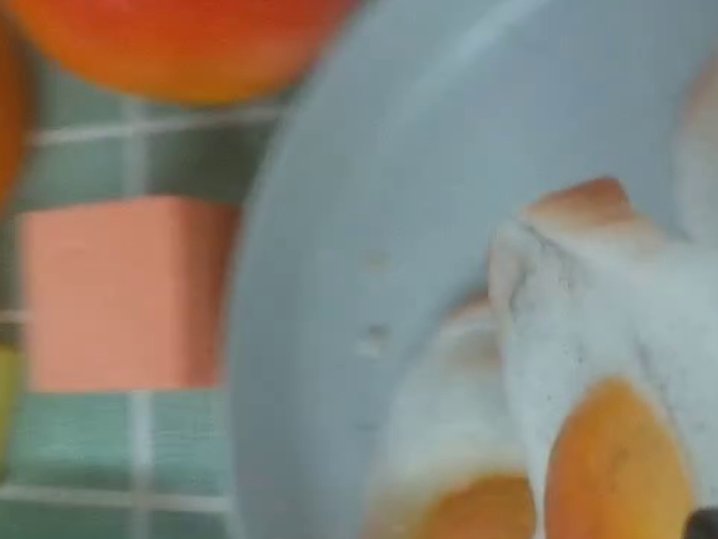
Pixel <395, 21> sits 24.0 cm from the camera.
Out of pixel <27, 484> and pixel <714, 490>, closest to the camera is pixel <714, 490>.
The depth of pixel <381, 483> is 25.2 cm.
The z-distance from the camera to pixel <576, 89> is 23.8 cm.
As the crow flies, pixel <576, 89> to pixel <657, 256> is 9.1 cm.
Looking at pixel <657, 256> and pixel <217, 489>, what sits nearer the lens is pixel <657, 256>.
